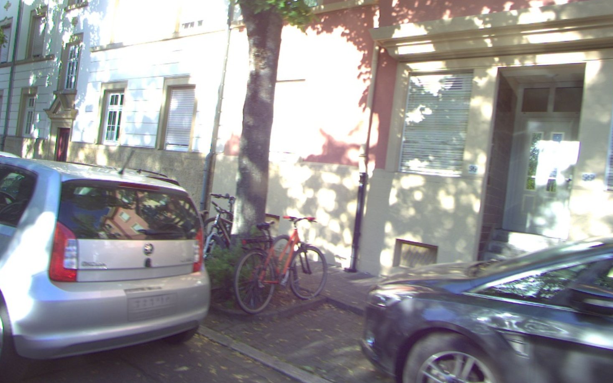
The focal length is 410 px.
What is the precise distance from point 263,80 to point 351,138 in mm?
2990

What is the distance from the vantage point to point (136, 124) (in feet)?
40.2

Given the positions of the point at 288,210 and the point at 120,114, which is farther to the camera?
the point at 120,114

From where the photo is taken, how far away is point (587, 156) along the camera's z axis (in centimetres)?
577

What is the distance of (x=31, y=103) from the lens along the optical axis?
17.3 m

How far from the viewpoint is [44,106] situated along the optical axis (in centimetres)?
1585

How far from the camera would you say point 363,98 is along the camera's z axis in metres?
7.85

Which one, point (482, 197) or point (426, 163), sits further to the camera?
point (426, 163)

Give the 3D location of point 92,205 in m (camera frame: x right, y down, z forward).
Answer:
(-1.48, 0.09, 2.86)

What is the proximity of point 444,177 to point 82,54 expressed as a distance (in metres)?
13.4

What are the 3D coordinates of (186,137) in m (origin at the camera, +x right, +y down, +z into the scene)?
(-3.23, -1.41, 11.14)

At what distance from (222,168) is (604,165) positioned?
24.5 feet

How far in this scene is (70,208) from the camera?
9.30 feet

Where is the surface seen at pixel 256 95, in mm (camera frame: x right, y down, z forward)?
(-644, -1207, 5373)

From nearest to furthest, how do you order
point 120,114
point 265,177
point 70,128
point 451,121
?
point 265,177 → point 451,121 → point 120,114 → point 70,128

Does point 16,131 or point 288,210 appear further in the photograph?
point 16,131

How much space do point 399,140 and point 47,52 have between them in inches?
596

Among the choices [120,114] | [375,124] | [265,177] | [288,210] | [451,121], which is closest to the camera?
[265,177]

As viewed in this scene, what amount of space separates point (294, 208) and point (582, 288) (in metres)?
6.52

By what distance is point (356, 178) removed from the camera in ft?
25.6

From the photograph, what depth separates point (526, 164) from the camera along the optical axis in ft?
26.3

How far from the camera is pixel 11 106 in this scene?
58.4 ft

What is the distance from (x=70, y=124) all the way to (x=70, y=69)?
2.30 m
